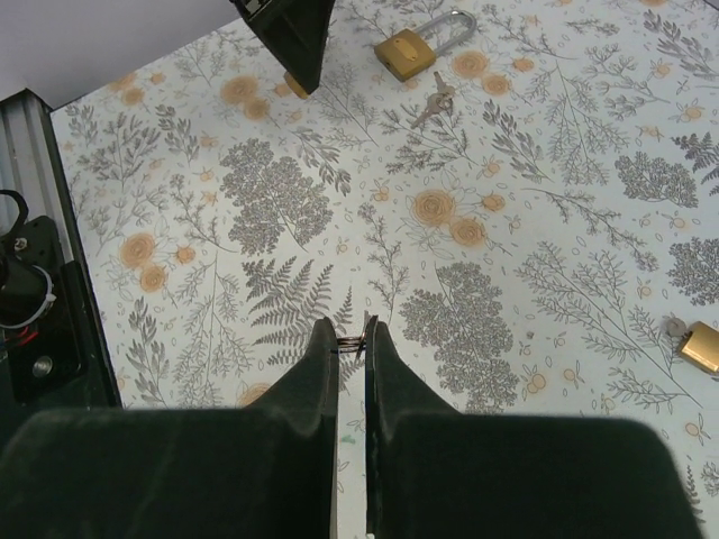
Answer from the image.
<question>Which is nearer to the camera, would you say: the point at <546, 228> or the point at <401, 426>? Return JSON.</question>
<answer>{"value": "point at <401, 426>"}</answer>
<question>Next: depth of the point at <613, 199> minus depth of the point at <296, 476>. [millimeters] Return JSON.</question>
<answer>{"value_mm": 342}</answer>
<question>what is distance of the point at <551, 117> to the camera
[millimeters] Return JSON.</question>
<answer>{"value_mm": 434}</answer>
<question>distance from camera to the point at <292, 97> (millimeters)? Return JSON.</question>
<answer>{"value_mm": 499}</answer>
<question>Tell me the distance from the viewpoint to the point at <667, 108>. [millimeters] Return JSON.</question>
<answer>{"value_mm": 418}</answer>
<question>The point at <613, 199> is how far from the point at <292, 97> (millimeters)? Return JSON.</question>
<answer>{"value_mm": 348}</answer>
